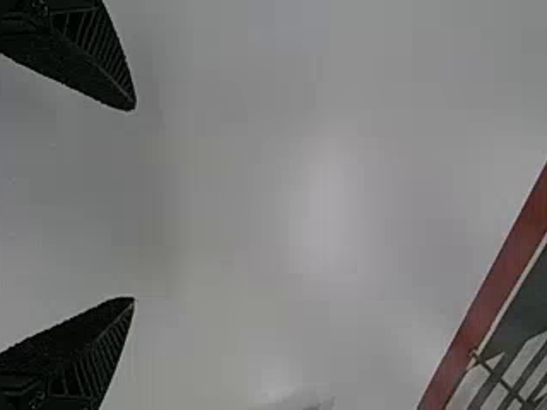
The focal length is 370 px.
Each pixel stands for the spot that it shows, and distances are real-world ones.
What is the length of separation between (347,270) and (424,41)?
0.742 feet

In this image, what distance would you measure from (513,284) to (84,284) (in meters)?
3.403

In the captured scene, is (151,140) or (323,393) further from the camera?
(323,393)

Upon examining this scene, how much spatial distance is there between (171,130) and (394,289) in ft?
1.110

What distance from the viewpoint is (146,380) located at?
33.8 centimetres

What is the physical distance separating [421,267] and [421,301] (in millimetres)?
74

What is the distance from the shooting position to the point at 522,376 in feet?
14.130

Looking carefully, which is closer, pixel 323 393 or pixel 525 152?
pixel 525 152

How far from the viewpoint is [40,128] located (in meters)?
0.200

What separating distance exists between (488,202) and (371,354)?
10.10 inches

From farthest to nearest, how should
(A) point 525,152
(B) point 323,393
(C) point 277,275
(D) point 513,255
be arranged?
(D) point 513,255, (B) point 323,393, (A) point 525,152, (C) point 277,275

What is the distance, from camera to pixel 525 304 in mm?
3151

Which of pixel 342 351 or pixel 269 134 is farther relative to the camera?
pixel 342 351

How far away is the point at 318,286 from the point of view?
38.0 centimetres

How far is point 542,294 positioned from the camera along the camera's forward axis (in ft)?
10.552

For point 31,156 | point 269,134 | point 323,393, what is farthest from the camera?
point 323,393

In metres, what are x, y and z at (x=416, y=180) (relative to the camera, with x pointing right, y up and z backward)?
(0.141, 0.025, -0.362)

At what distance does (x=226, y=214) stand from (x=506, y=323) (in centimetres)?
370.7

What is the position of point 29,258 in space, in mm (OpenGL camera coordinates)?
(-152, -34, -234)

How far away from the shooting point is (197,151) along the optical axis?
0.247 meters

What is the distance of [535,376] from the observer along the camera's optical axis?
4.585 metres

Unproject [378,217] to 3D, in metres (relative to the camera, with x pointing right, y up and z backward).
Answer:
(0.104, -0.013, -0.365)

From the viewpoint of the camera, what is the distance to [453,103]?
1.084ft
